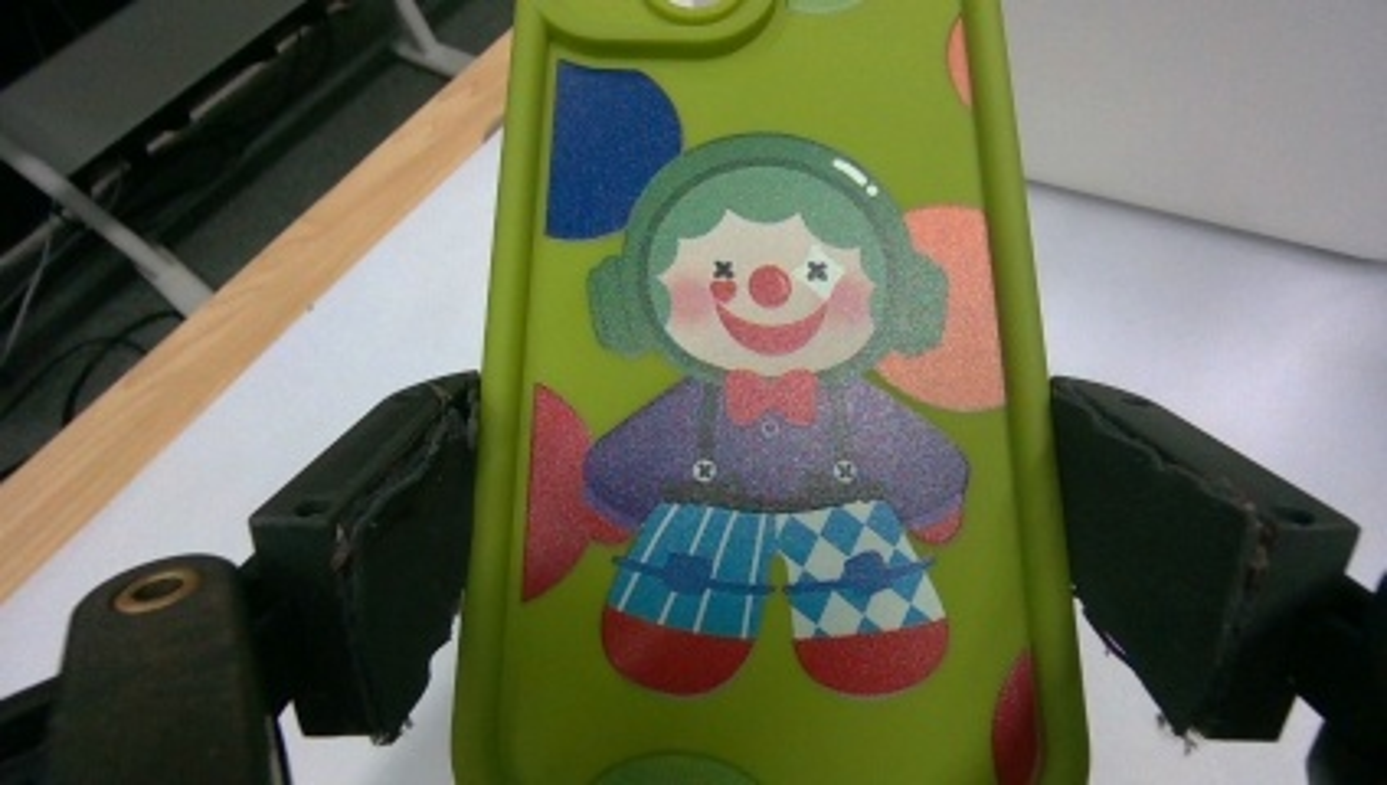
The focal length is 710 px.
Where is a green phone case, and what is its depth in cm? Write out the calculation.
Pixel: (773, 613)
Opposite edges: (485, 392), (1045, 392)
Apparent span = 1045 - 485 = 560 px
Real span ~ 6.9 cm
Distance = focal length * real span / apparent span = 710 * 6.9 / 560 = 8.7 cm
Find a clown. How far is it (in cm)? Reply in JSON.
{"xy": [767, 282], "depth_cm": 9.1}
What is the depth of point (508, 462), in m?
0.086
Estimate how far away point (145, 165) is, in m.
1.720
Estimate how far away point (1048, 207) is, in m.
0.259
